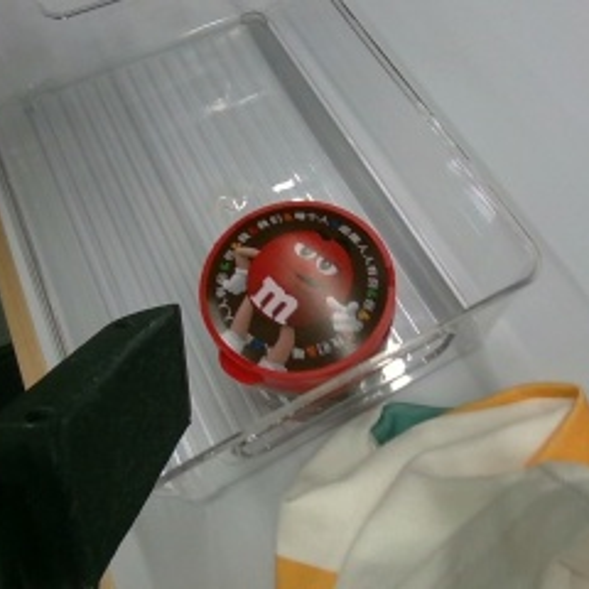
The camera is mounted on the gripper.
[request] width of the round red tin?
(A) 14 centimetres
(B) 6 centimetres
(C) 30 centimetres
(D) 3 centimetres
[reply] (B)
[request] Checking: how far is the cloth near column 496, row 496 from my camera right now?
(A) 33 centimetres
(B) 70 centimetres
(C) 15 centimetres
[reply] (C)
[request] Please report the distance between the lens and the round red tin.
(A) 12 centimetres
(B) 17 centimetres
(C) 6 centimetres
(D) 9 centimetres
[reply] (B)
